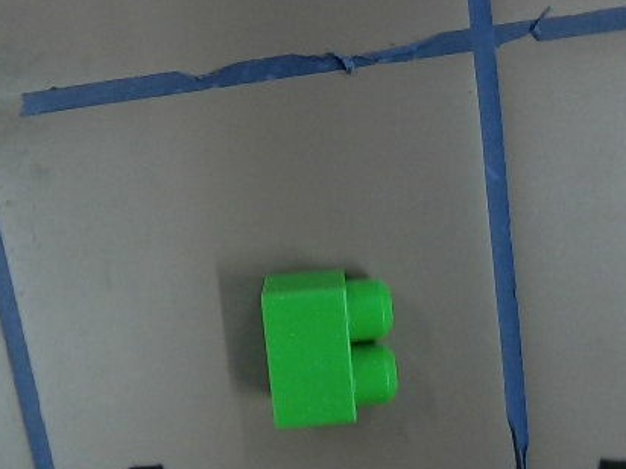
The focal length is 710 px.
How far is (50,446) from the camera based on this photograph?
36.1 centimetres

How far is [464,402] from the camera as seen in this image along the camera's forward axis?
0.352 m

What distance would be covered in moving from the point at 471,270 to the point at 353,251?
2.26 inches

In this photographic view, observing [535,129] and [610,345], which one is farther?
[610,345]

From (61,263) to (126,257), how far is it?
0.031 m

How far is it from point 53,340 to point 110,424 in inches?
2.00

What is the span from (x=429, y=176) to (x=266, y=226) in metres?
0.079

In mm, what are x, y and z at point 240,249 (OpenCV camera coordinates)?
(-34, 7, 336)

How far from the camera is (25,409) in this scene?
35.6cm

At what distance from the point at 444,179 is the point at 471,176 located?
1.3 cm

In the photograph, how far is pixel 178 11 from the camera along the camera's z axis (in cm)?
31.2

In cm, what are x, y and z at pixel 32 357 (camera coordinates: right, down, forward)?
(-13.8, 6.0, 35.0)

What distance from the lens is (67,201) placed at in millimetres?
332

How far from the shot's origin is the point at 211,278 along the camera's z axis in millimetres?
339

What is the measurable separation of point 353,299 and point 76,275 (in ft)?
0.438

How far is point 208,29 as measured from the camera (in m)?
0.313

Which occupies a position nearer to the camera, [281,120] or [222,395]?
[281,120]

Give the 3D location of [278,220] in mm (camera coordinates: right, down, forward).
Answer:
(-16, -6, 332)

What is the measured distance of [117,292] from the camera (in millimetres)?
342

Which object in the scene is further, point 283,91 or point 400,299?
point 400,299

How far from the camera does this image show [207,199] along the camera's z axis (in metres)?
0.331
